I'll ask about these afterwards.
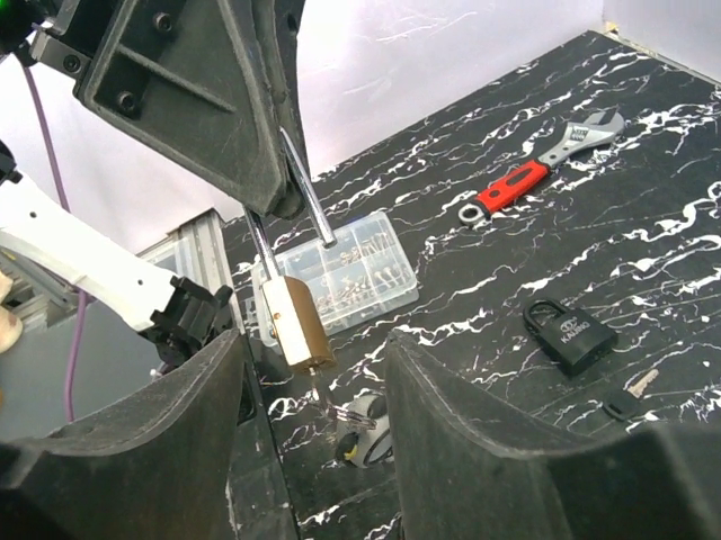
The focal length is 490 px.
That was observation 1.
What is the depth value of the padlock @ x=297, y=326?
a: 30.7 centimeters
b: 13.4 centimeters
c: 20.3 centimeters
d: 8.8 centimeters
b

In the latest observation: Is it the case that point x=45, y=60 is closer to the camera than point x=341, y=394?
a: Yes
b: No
a

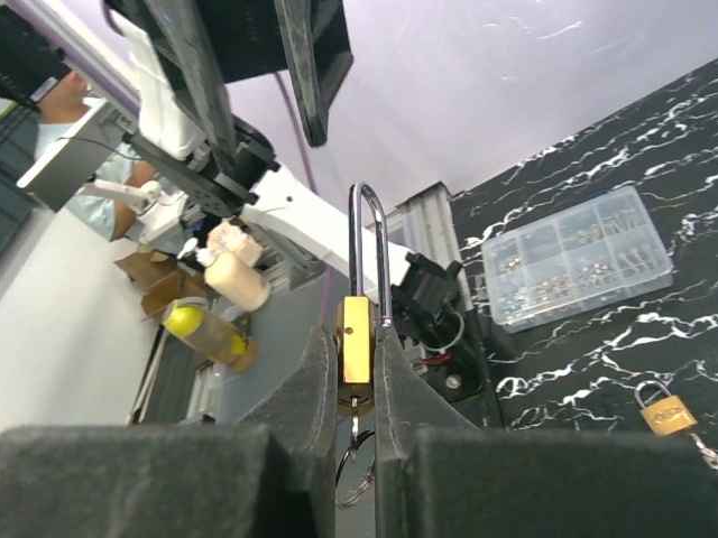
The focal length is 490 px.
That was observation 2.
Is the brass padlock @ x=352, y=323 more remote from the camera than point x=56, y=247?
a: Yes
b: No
b

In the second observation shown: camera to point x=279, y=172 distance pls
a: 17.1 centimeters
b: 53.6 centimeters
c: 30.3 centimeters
b

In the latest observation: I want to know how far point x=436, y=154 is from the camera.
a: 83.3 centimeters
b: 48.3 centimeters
a

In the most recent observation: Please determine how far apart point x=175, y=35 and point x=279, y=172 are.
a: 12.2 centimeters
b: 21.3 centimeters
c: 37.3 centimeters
c

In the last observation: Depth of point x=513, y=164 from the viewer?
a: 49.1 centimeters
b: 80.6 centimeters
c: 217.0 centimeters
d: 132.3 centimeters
b

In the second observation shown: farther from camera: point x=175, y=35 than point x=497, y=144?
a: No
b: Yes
a

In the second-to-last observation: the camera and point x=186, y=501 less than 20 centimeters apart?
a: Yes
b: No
a

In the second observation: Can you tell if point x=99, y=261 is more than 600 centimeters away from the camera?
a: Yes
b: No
b

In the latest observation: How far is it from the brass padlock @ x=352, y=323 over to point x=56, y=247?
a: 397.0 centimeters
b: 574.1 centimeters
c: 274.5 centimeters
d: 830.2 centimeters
c

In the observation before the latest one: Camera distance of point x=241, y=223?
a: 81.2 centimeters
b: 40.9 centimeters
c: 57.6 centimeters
a

